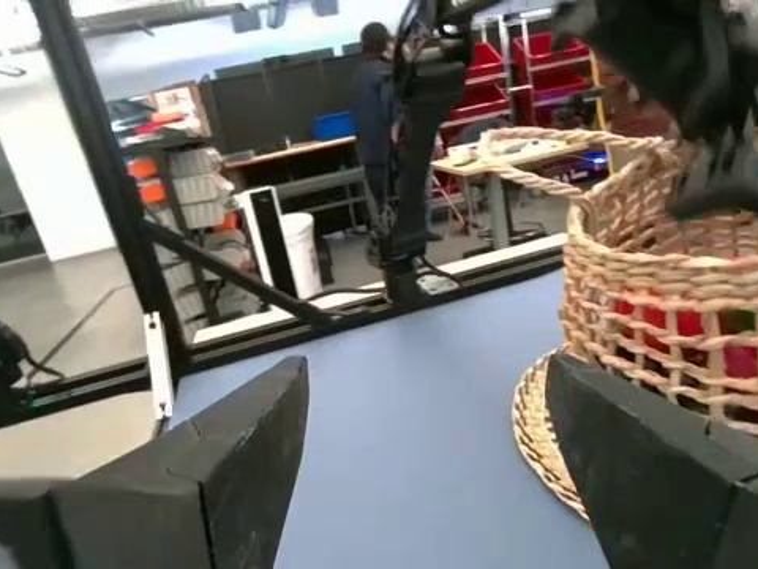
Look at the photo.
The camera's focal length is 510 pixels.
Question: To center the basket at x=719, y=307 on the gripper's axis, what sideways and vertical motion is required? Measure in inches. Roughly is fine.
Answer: Right: 7in; down: 2in

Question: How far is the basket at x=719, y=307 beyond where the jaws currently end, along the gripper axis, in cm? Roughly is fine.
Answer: 17cm

